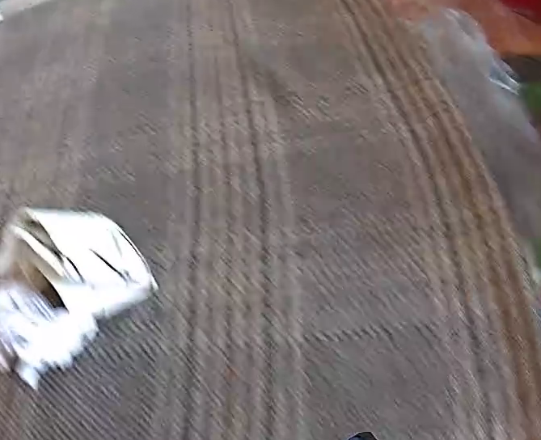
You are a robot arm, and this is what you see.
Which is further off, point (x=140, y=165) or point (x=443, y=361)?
Point (x=140, y=165).

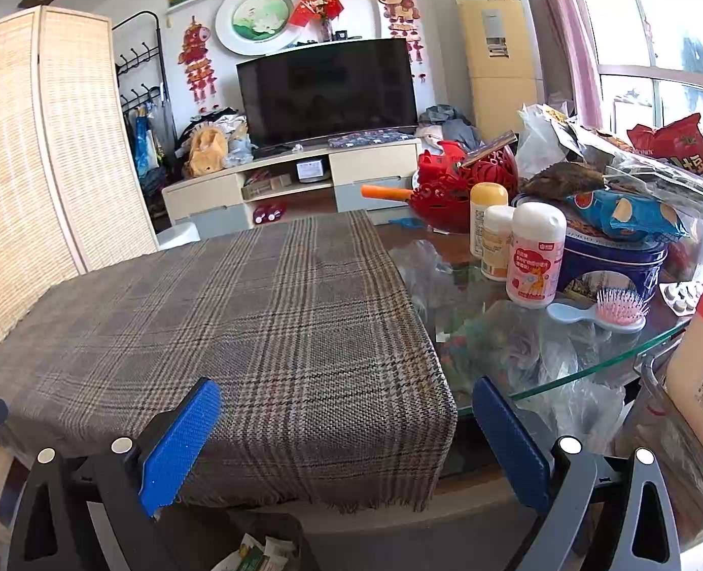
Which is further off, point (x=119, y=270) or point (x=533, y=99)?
Point (x=533, y=99).

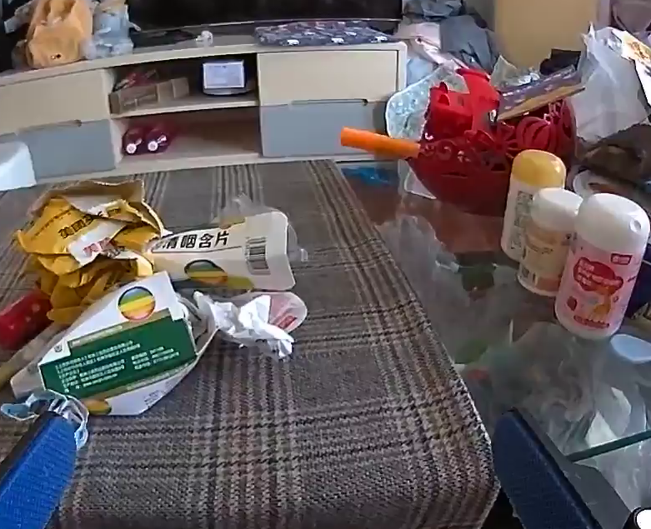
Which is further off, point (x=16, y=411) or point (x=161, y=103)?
Point (x=161, y=103).

